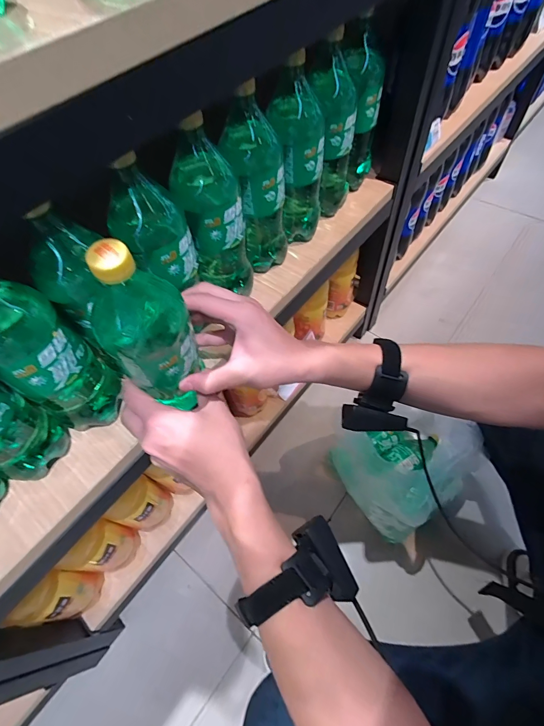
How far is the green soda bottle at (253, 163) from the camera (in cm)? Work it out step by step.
Edges: (236, 89), (282, 263)
Actual span ~ 24.4 cm
Apparent span = sqrt((282 - 236)**2 + (263 - 89)**2) = 180 px
Focal length ~ 360 px
Distance = focal length * actual span / apparent span = 360 * 24.4 / 180 = 48.8 cm
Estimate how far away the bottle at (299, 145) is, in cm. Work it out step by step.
Edges: (287, 58), (313, 234)
Actual span ~ 25.4 cm
Apparent span = sqrt((313 - 287)**2 + (234 - 58)**2) = 178 px
Distance = focal length * actual span / apparent span = 360 * 25.4 / 178 = 51.4 cm
